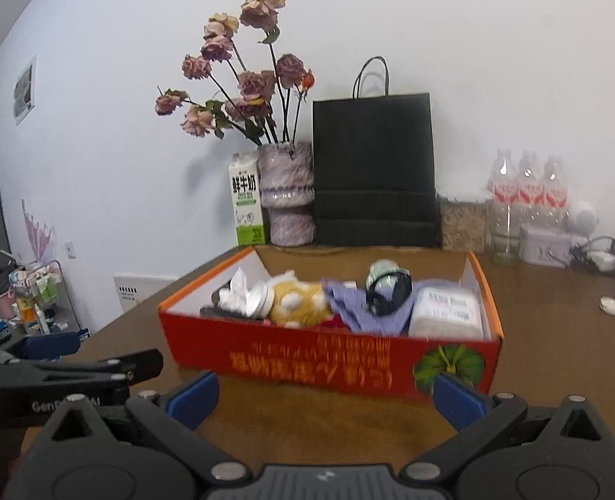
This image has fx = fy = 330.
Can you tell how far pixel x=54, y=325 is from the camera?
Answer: 1.475 m
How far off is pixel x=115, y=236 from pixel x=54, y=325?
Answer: 0.880 m
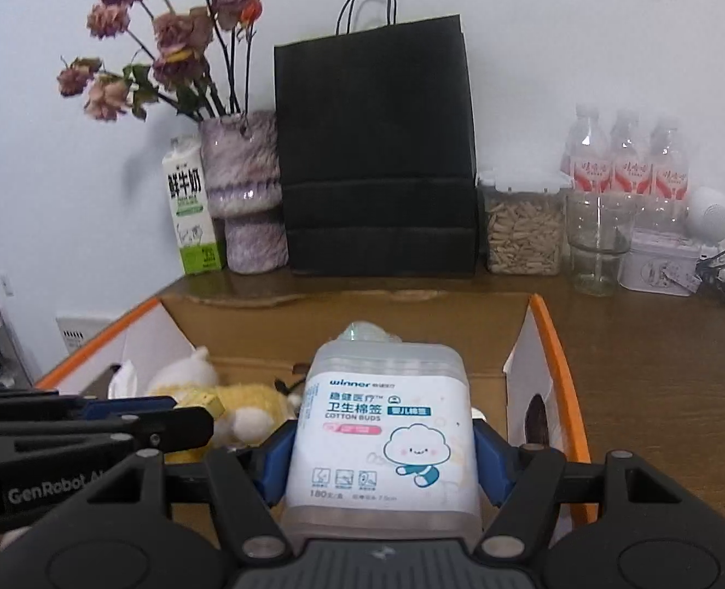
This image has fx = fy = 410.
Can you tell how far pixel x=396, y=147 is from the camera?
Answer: 0.469 m
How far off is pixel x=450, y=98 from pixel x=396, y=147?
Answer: 0.089 m
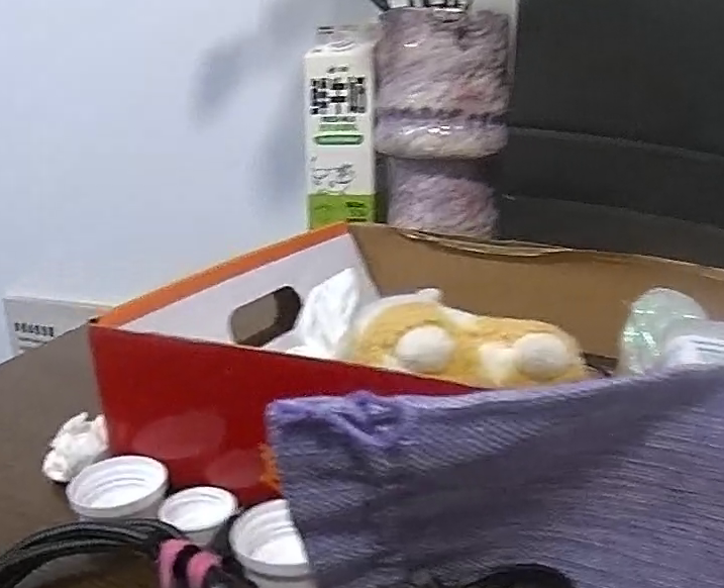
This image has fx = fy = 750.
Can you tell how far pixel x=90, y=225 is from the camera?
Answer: 1.162 m
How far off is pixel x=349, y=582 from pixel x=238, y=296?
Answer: 0.199 m
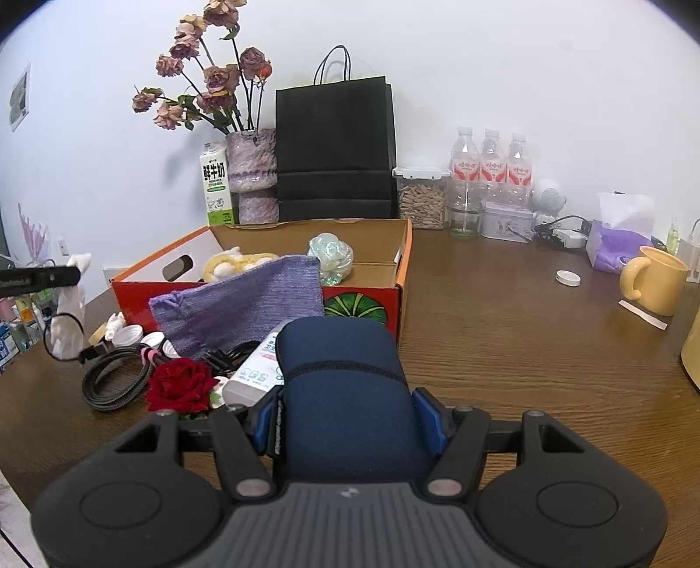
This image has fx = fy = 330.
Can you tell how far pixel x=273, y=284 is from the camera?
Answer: 0.249 m
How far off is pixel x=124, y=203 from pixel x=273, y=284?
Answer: 1.115 m
